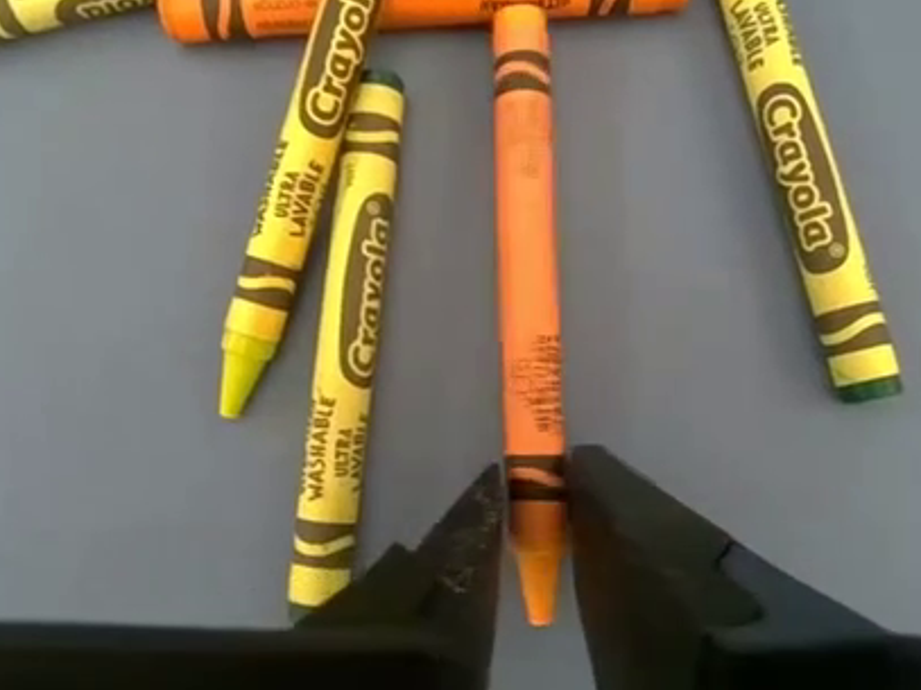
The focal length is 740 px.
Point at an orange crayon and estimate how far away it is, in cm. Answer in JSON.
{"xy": [532, 354], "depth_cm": 10.3}
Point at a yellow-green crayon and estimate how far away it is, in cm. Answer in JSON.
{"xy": [345, 358], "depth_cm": 10.6}
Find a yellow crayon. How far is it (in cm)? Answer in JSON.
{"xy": [854, 335], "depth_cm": 10.3}
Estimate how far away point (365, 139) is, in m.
0.110
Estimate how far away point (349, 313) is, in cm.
10.7
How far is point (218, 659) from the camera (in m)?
0.035
